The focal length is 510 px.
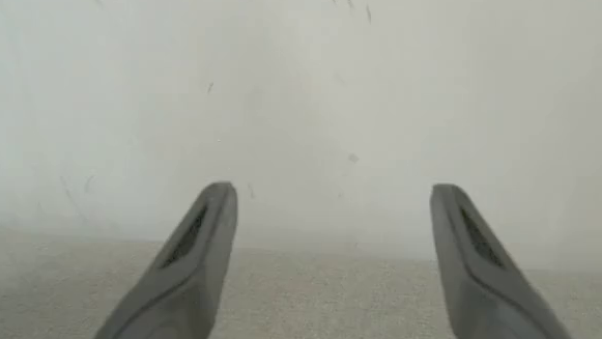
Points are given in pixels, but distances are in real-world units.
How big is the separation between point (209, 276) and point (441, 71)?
424 millimetres

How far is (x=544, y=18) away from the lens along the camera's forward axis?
427 mm

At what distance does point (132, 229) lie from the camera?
68.5 cm

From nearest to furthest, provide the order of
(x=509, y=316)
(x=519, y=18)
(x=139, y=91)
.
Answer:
(x=509, y=316), (x=519, y=18), (x=139, y=91)

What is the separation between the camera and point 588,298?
37.6 centimetres

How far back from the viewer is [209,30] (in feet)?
1.727

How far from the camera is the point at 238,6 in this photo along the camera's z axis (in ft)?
1.656

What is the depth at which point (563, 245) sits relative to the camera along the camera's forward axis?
517 millimetres

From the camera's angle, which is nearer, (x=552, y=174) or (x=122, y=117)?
(x=552, y=174)

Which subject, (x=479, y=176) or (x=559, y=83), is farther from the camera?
(x=479, y=176)

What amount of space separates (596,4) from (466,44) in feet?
0.367

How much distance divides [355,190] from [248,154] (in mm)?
127

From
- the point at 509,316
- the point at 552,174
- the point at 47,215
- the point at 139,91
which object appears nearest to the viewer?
the point at 509,316

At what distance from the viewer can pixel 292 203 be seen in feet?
1.945

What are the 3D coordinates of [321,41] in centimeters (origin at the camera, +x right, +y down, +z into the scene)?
(1.9, -12.5, 49.6)

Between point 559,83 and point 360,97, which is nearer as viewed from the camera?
point 559,83

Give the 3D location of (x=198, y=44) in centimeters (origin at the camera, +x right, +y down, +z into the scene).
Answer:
(-10.9, -13.2, 53.7)

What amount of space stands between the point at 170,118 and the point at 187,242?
1.692ft

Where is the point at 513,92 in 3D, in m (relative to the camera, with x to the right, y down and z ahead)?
(0.198, -0.072, 0.464)

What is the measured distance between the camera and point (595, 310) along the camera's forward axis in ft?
1.182

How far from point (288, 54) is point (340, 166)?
0.433 ft

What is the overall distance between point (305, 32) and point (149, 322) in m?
0.447

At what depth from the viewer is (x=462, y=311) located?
0.087 m
